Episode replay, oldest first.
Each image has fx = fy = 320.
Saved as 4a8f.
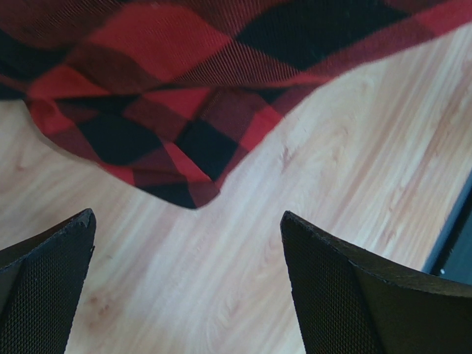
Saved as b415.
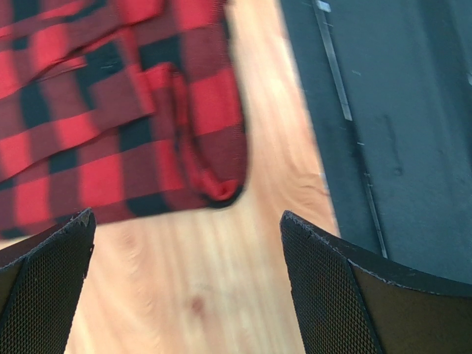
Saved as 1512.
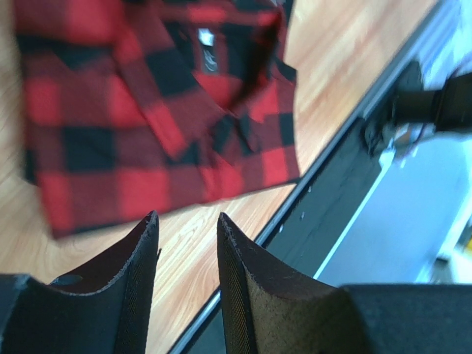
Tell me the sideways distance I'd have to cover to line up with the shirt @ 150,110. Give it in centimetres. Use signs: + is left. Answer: 3
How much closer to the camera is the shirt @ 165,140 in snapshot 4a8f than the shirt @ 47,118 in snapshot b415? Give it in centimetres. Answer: 5
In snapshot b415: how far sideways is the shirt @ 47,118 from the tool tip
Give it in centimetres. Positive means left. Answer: 12
